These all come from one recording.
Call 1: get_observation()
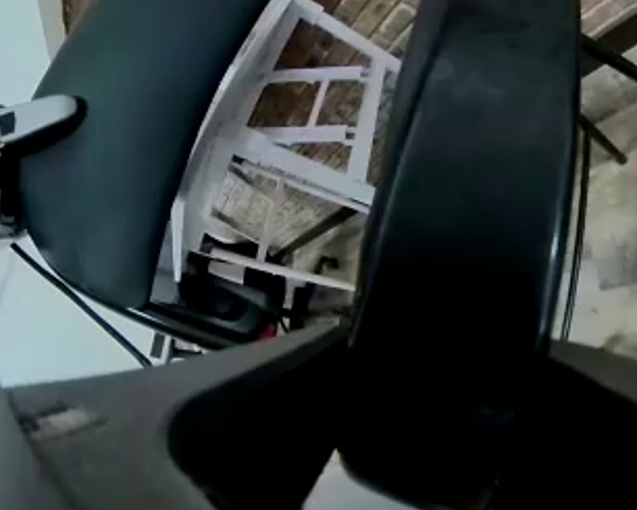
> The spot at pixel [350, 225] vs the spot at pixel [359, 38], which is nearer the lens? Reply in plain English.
Looks like the spot at pixel [359, 38].
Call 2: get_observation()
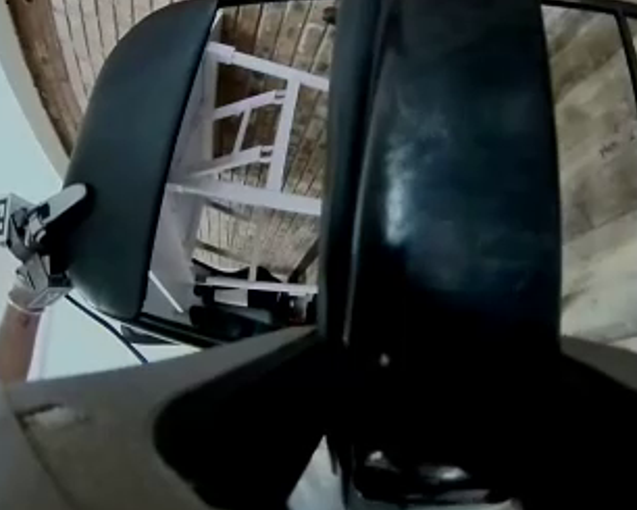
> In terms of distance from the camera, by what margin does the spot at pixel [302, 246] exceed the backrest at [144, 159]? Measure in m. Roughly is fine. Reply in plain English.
Something like 1.8 meters.
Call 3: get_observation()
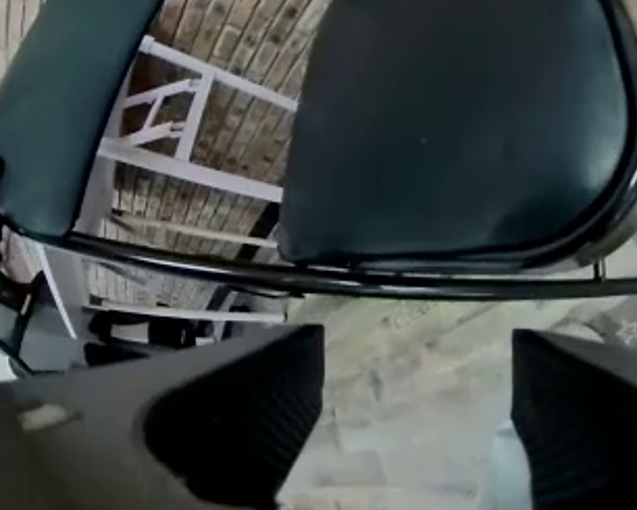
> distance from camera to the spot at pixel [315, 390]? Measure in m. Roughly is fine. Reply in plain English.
It's about 0.1 meters away.
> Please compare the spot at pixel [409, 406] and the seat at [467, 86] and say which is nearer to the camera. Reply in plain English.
It's the seat at [467, 86].
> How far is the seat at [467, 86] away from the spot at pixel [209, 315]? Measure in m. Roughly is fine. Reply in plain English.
They're about 1.2 meters apart.
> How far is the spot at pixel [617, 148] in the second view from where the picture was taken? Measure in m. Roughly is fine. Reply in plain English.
0.4 meters, roughly.
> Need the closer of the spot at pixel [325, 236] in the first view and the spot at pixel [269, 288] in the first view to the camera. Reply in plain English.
It's the spot at pixel [269, 288] in the first view.
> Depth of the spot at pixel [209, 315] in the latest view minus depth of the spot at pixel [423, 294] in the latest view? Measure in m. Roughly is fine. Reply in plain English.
The spot at pixel [209, 315] in the latest view is 0.9 meters farther back.
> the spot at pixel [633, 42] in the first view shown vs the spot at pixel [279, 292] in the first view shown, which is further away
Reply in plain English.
The spot at pixel [279, 292] in the first view shown.
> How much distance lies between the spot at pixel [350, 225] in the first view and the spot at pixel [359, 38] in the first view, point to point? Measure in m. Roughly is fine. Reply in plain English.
Looks like 1.2 meters.
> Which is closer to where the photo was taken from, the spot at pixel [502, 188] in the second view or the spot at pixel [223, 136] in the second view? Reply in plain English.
The spot at pixel [502, 188] in the second view is closer to the camera.
